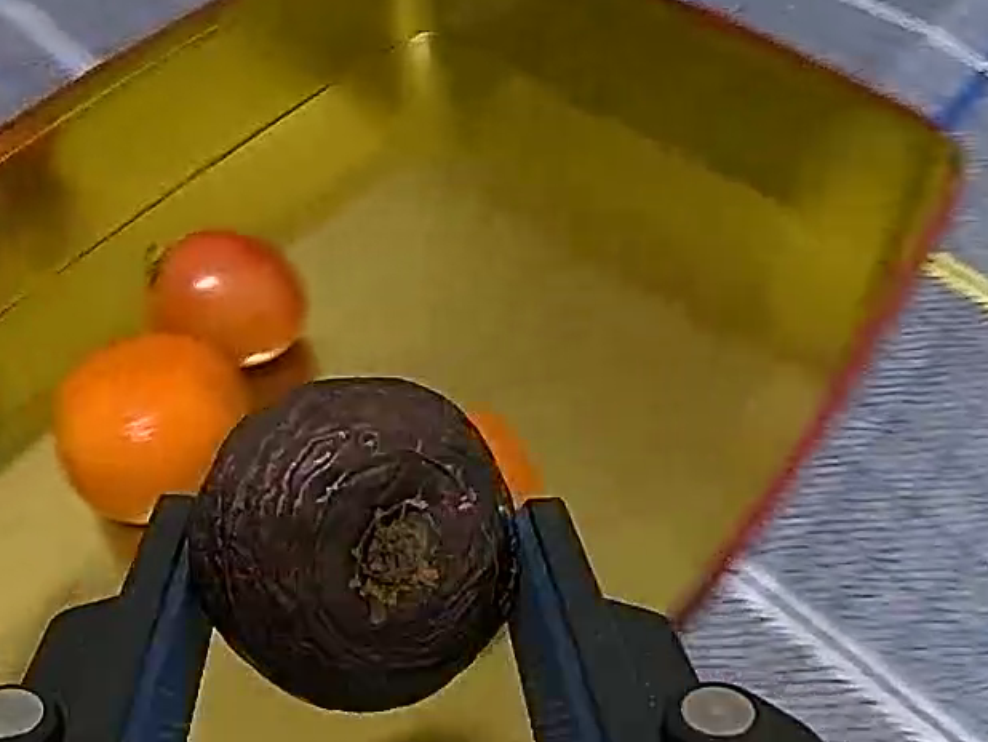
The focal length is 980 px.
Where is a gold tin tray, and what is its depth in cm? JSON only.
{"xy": [685, 176], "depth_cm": 25.4}
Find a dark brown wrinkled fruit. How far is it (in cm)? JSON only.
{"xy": [355, 541], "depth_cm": 10.3}
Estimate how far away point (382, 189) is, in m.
0.263
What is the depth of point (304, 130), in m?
0.282
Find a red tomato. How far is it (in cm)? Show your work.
Position in the image: (226, 291)
Opposite edges: (159, 260), (304, 328)
Apparent size = √((304 - 159)² + (328 - 260)²) = 160 px
True size ≈ 3.5 cm
Distance from the camera = focal length × true size / apparent size = 980 × 3.5 / 160 = 21.4 cm
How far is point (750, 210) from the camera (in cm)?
24.4
